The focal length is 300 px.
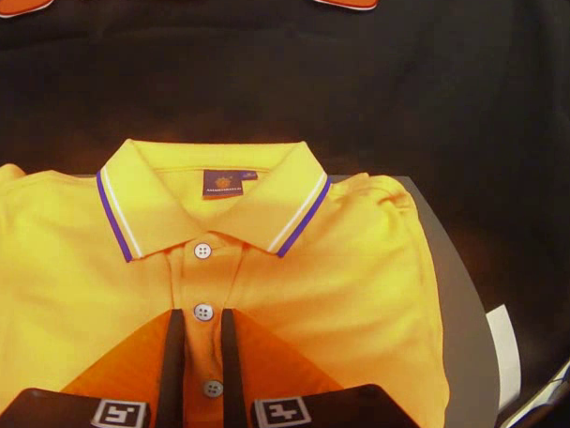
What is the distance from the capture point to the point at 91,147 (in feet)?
1.75

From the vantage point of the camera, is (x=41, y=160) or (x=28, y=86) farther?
(x=41, y=160)

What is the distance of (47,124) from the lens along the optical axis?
45.0cm

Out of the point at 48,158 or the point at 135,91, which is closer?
the point at 135,91

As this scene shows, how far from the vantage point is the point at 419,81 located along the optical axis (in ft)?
1.88

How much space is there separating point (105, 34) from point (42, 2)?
0.15 meters

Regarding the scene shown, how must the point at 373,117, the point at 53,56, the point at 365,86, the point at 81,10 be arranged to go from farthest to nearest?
the point at 373,117 → the point at 365,86 → the point at 53,56 → the point at 81,10

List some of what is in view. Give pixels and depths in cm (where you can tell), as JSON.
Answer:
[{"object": "black cloth wall", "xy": [438, 85], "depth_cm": 59.1}, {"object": "yellow polo shirt", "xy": [45, 302]}, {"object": "small dark neck label", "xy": [223, 183]}, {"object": "small square black-and-white marker tag", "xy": [117, 415]}]

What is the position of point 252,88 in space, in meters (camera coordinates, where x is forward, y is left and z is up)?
(0.524, 0.050, 0.269)

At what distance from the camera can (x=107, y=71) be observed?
0.41 meters

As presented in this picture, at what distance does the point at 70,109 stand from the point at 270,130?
41.7 cm

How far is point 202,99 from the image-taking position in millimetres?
520

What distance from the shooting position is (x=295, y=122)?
1.991 feet

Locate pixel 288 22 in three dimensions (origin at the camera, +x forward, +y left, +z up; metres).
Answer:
(0.429, -0.032, 0.375)

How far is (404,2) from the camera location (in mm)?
420

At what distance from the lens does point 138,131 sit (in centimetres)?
53.8

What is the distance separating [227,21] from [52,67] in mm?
338

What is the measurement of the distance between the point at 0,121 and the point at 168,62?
410 millimetres
